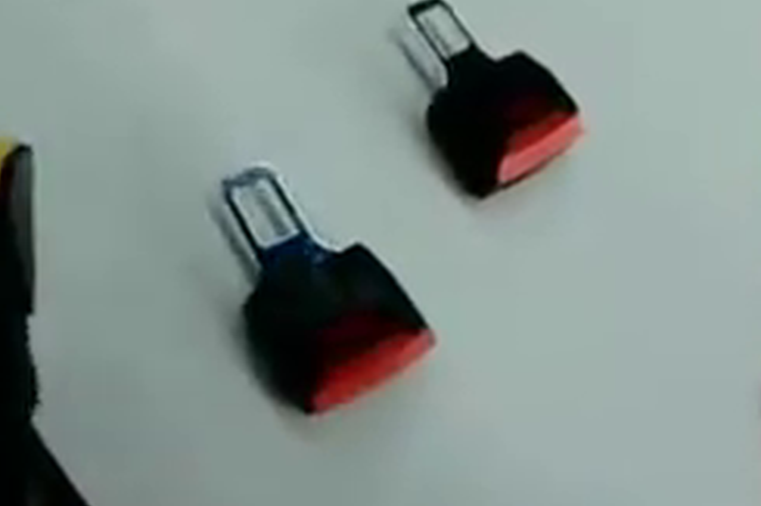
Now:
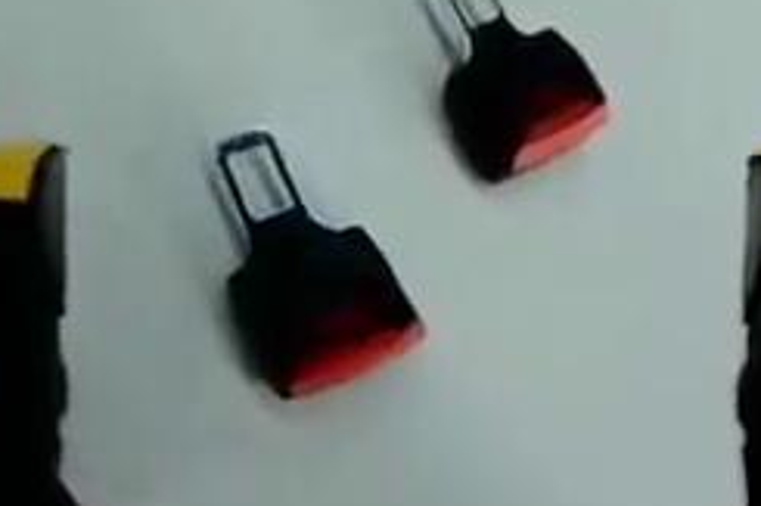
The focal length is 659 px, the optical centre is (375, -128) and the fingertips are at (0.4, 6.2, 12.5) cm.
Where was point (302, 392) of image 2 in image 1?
[324, 406]
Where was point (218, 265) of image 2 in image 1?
[232, 293]
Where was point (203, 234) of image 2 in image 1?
[214, 265]
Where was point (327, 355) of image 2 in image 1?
[344, 369]
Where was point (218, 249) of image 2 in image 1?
[230, 278]
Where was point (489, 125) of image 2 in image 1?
[471, 144]
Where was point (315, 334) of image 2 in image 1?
[330, 350]
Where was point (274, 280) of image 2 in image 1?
[285, 303]
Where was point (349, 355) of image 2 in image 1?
[365, 368]
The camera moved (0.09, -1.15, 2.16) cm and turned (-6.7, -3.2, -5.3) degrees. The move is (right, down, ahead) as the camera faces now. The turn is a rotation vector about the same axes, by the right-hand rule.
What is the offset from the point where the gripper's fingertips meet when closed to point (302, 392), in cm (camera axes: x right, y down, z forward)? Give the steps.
In image 1: (324, 406)
Lens distortion: noticeable, but triangulation still works here
Without the rotation = (324, 406) rotated by (6.7, 3.2, 5.3) degrees = (322, 282)
Disparity in y = 282 - 392 = -110 px
Pixels from centre = 282 - (-128) = 410 px
Depth = (focal length * move down - pixels from centre * move ahead) / disparity = (659 * (-1.15) - 410 * 2.16) / (-110) = (-757.85 - 885.6) / (-110) = -1643.45 / (-110) = 14.9 cm
Right of the camera ~ -2.1 cm
Down from the camera ~ 15.4 cm
Offset = (right, down, depth) - fingertips = (-2.1, 15.4, 14.9) - (0.4, 6.2, 12.5) = (-2.5, 9.2, 2.4) cm
Between the fingers? no
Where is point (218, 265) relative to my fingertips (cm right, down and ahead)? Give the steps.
In image 1: (232, 293)
Lens distortion: too large to triangulate
Depth ~ 17.9 cm
Right of the camera ~ -5.0 cm
Down from the camera ~ 12.5 cm
Offset = (right, down, depth) - fingertips = (-5.0, 12.5, 17.9) - (0.4, 6.2, 12.5) = (-5.4, 6.3, 5.4) cm
Between the fingers? no
